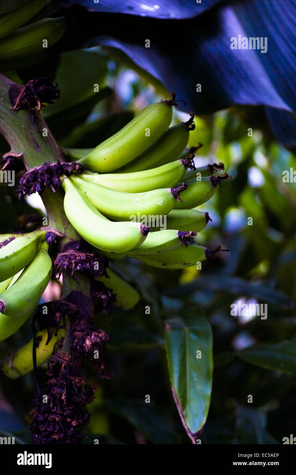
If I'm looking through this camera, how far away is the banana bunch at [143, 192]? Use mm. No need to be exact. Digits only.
643
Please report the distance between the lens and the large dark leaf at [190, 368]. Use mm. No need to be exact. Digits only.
751
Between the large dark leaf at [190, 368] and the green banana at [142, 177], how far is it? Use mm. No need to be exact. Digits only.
295
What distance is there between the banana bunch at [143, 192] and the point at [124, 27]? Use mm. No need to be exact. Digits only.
295
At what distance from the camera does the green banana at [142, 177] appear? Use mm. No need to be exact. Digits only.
646
